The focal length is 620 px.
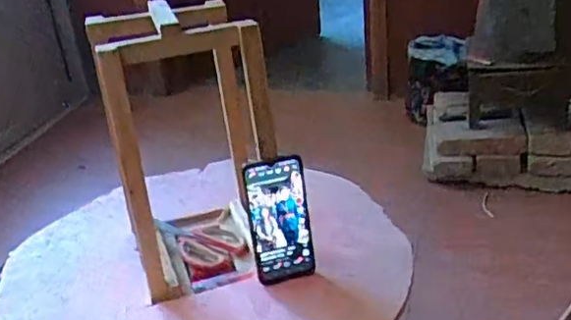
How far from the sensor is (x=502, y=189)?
165.3 centimetres

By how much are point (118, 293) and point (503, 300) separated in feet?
3.24

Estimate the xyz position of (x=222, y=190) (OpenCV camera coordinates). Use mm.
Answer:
(-102, 50, 1001)

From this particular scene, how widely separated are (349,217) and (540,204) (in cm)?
89.1

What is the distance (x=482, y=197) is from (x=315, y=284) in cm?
104.7

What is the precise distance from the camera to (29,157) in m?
1.94

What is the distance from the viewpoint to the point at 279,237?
0.77m

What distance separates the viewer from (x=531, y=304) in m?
1.45

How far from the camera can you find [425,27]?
6.327 ft

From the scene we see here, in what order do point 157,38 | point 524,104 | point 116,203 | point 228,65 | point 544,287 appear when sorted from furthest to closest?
point 524,104 > point 544,287 > point 116,203 > point 228,65 > point 157,38

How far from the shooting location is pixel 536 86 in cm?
172.3

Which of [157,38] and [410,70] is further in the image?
[410,70]

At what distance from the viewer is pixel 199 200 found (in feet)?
3.30

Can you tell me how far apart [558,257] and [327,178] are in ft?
2.42

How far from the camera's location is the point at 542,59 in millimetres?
1625

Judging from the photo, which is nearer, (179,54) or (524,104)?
(179,54)

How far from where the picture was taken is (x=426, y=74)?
196.7 centimetres

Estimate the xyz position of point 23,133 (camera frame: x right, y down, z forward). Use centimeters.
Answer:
(-91.7, -9.1, 214.0)

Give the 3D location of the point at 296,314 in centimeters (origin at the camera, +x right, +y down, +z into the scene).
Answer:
(1.3, 18.4, 74.0)

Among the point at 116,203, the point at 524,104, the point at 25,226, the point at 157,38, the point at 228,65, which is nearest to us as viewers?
the point at 157,38

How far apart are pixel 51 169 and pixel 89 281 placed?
1.27 m

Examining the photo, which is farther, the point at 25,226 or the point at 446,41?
the point at 446,41

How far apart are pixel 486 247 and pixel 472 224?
145mm
